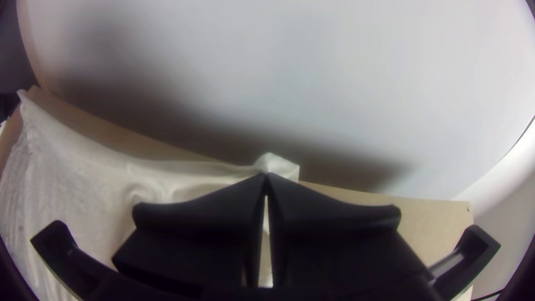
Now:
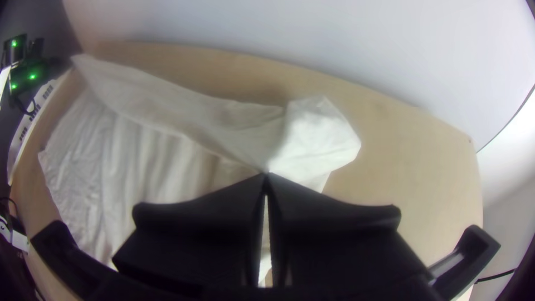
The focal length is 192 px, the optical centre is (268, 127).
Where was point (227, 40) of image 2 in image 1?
[139, 92]
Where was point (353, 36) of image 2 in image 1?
[315, 87]
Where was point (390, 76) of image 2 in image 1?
[370, 139]
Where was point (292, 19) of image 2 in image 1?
[214, 62]
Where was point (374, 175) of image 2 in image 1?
out of view
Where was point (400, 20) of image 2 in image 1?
[399, 59]
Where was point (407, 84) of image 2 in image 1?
[393, 146]
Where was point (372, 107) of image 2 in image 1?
hidden
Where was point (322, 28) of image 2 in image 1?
[263, 75]
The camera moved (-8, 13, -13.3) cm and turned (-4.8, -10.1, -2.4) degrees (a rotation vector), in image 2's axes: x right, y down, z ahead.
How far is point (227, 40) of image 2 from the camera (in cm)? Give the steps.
In image 1: (139, 92)
Lens distortion: too large to triangulate
Depth by eye: about 47.4 cm
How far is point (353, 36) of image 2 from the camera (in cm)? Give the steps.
In image 1: (315, 87)
Lens distortion: too large to triangulate
Depth by eye: about 35.3 cm
